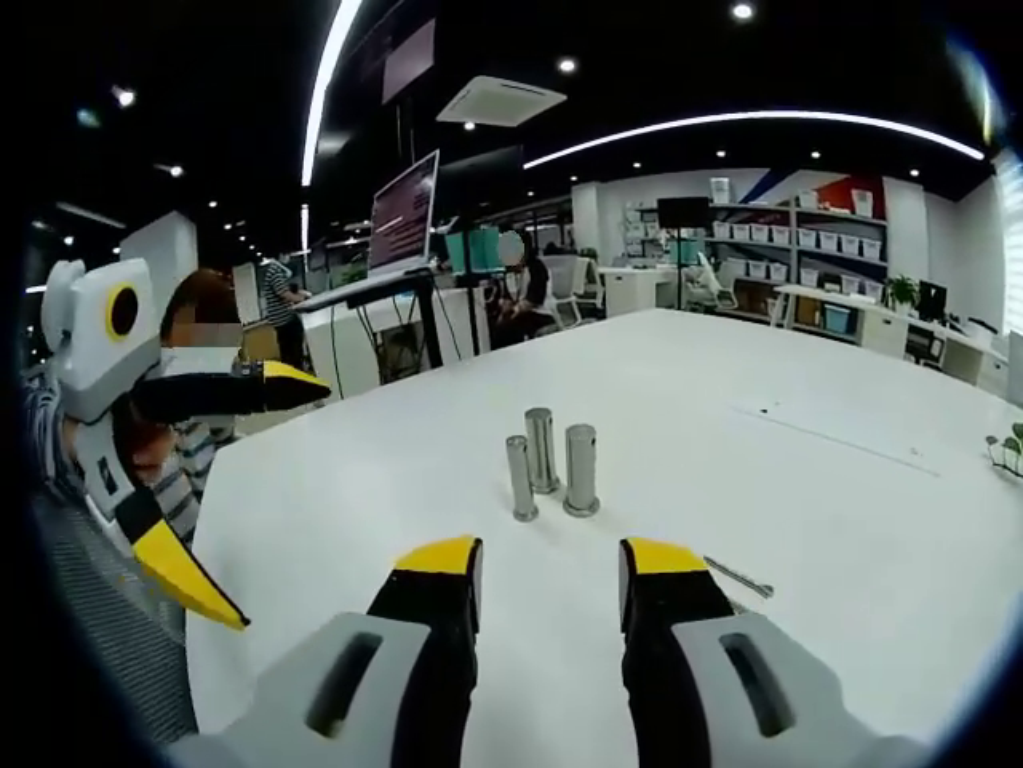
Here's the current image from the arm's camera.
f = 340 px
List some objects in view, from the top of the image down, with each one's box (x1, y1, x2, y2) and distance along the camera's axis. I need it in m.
laptop: [294, 150, 440, 312], 0.621 m
white desk: [599, 264, 676, 318], 3.172 m
white desk: [299, 288, 489, 400], 1.746 m
silver metal cylinder: [524, 408, 559, 494], 0.250 m
silver metal cylinder: [564, 424, 599, 517], 0.222 m
silver metal cylinder: [507, 435, 539, 522], 0.225 m

